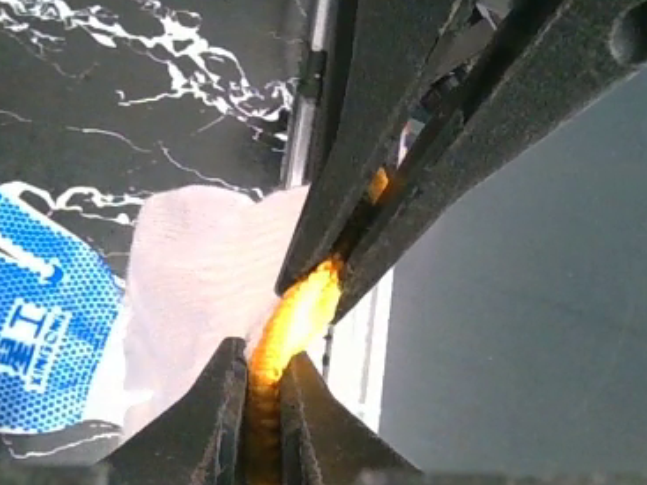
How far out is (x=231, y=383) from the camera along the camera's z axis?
11.3 centimetres

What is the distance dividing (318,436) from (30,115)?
1.285ft

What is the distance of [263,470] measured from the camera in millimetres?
117

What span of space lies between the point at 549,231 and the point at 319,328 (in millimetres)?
505

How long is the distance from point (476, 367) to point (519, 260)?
0.340 ft

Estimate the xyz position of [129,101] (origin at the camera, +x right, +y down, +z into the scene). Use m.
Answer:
(-0.129, -0.094, 0.455)

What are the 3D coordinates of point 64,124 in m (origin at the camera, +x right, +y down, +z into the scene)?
(-0.164, -0.075, 0.429)

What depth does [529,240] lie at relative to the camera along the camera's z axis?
1.924ft

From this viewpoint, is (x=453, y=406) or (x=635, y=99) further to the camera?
(x=635, y=99)

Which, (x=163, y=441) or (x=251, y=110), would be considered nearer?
(x=163, y=441)

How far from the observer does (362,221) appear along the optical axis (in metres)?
0.13

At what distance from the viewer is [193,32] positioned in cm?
49.3

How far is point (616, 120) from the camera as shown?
0.68m

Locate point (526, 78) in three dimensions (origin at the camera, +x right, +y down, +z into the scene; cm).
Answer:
(2.9, -2.4, 10.4)

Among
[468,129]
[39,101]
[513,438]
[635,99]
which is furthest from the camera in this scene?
[635,99]

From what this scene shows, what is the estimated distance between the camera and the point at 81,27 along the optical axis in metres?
0.45

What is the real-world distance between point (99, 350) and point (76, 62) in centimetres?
19.0

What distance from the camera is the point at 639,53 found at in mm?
100

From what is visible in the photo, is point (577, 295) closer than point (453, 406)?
No

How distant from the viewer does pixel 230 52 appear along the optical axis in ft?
1.65

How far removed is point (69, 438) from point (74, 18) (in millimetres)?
272

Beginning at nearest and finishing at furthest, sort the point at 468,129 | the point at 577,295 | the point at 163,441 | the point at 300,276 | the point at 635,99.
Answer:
1. the point at 163,441
2. the point at 468,129
3. the point at 300,276
4. the point at 577,295
5. the point at 635,99
